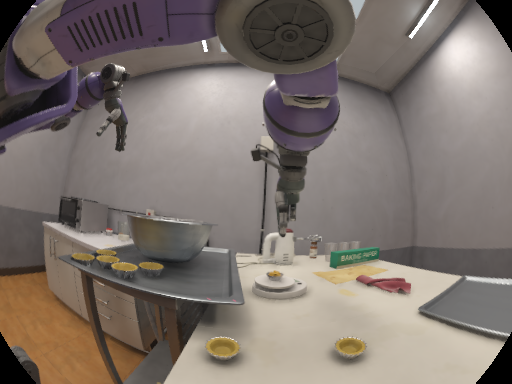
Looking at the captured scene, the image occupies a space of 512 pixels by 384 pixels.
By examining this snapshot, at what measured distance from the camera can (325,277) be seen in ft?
1.824

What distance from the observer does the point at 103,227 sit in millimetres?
1119

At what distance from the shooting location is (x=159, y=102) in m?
1.454

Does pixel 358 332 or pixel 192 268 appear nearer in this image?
pixel 358 332

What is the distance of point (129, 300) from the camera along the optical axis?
0.643 m

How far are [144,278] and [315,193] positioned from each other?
125.2cm

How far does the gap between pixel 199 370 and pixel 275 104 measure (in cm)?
35.0

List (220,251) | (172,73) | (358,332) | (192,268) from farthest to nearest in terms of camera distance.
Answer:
1. (172,73)
2. (220,251)
3. (192,268)
4. (358,332)

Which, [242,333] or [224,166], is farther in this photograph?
[224,166]

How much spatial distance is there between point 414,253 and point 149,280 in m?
2.098

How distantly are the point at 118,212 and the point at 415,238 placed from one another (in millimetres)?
2893

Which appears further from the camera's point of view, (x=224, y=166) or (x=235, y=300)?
(x=224, y=166)

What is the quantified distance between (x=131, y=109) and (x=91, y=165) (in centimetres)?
77.3

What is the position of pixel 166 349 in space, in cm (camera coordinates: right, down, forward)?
(-39.8, 70.0, 48.2)

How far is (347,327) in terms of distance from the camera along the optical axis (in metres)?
0.226

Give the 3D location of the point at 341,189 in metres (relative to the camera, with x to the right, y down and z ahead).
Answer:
(0.701, -0.020, 1.324)

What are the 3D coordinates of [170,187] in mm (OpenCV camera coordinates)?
(-689, -36, 1302)

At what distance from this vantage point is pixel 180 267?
1.418 ft

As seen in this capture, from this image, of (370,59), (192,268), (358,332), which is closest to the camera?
(358,332)

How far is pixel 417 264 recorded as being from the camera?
1.115 metres

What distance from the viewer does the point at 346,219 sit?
1.282 m

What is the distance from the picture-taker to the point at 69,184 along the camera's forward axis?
1.282 meters

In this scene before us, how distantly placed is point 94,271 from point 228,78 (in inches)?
72.41
